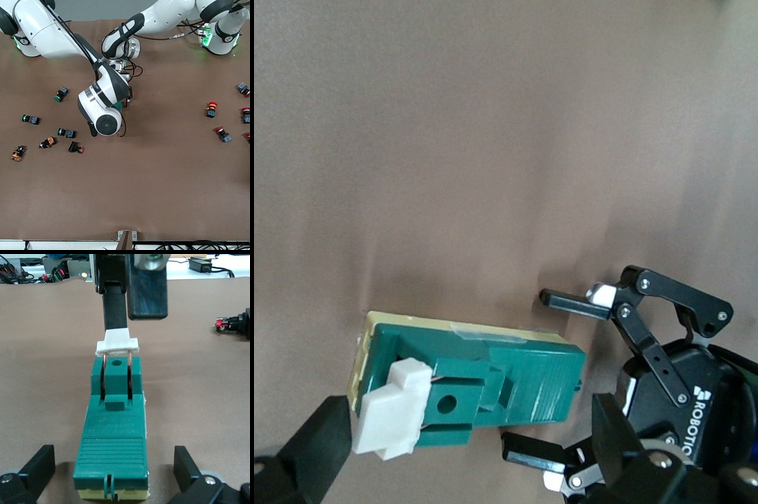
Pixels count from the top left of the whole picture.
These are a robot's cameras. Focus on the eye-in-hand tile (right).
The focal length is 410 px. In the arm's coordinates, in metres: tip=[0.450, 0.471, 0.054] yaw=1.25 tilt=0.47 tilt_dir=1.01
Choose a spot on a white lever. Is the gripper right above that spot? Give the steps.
White lever: at (392, 411)
Spot straight below the gripper: (461, 387)
Error right in the image ≈ -0.030 m
Error up in the image ≈ 0.002 m
Image right, in the arm's axes = (cos(yaw), sin(yaw)) = (cos(1.25), sin(1.25)) = (0.315, 0.949)
Image up, in the arm's axes = (-sin(yaw), cos(yaw)) = (-0.949, 0.315)
Move = error right * image right + error up * image up = -0.030 * (0.315, 0.949) + 0.002 * (-0.949, 0.315) = (-0.011, -0.028) m
New position = tip + move = (0.450, 0.471) + (-0.011, -0.028) = (0.439, 0.443) m
Length of the move = sqrt((-0.011)^2 + (-0.028)^2) = 0.030 m
Lined up (within 0.02 m)? 0.030 >= 0.02, so no
